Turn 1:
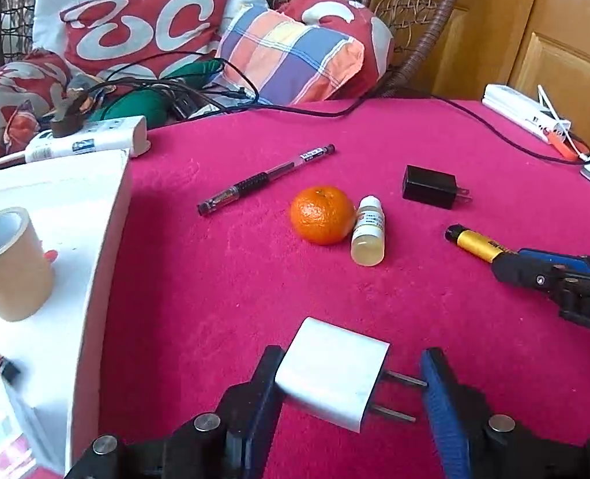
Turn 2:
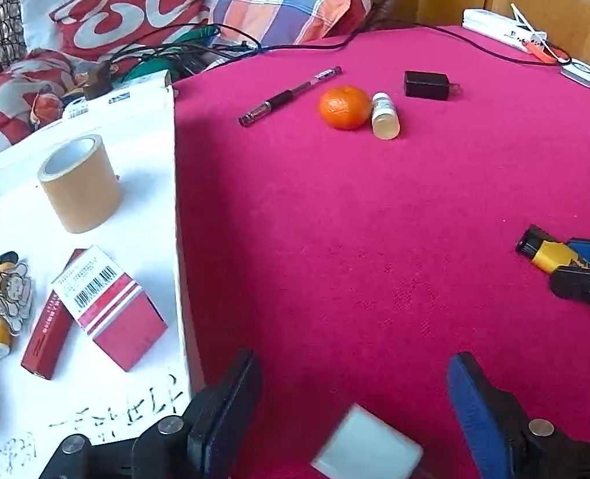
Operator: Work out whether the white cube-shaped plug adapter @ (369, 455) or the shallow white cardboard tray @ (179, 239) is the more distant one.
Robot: the shallow white cardboard tray
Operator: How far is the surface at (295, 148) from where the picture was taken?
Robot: 258 millimeters
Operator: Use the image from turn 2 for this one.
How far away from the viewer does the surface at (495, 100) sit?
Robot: 310 millimeters
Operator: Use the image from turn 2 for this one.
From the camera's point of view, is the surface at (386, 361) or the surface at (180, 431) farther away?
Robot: the surface at (386, 361)
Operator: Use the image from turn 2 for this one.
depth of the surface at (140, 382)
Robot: 142 millimeters
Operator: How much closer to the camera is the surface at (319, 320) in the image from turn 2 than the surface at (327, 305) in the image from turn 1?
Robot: 32 millimeters
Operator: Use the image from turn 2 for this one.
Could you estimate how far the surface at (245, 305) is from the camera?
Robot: 169 millimeters
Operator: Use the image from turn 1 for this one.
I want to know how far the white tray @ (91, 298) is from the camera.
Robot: 142 millimeters
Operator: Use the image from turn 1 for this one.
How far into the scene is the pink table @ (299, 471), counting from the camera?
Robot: 124 millimeters
